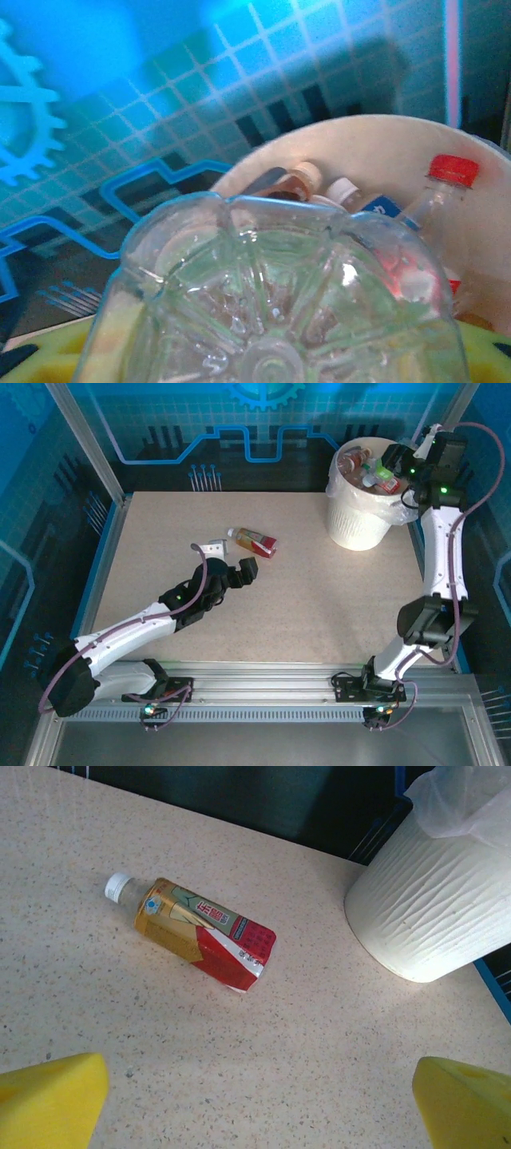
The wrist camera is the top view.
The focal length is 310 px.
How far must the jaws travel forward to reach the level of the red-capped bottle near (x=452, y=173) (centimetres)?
12.8
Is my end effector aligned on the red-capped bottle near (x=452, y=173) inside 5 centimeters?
No.
